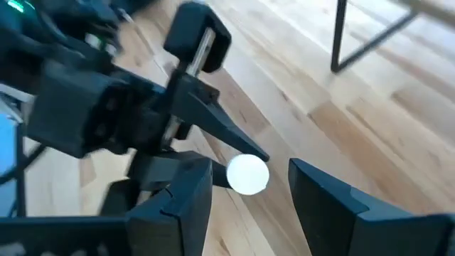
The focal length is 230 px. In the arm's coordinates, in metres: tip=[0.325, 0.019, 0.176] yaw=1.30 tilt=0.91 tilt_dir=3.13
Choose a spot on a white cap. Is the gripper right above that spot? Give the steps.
White cap: pixel (247, 171)
Spot straight below the gripper: (292, 218)
Error right in the picture ≈ -0.013 m
Error up in the picture ≈ 0.010 m
Picture right, in the arm's axes = (cos(yaw), sin(yaw)) = (cos(1.30), sin(1.30)) = (0.267, 0.964)
Picture up, in the arm's axes = (-sin(yaw), cos(yaw)) = (-0.964, 0.267)
Move = error right · picture right + error up · picture up = -0.013 · (0.267, 0.964) + 0.010 · (-0.964, 0.267) = (-0.013, -0.010) m
Target = tip + move = (0.325, 0.019) + (-0.013, -0.010) = (0.312, 0.009) m
Distance to move = √((-0.013)² + (-0.010)²) = 0.016 m
Lined up (within 0.02 m)? 0.016 < 0.02, so yes
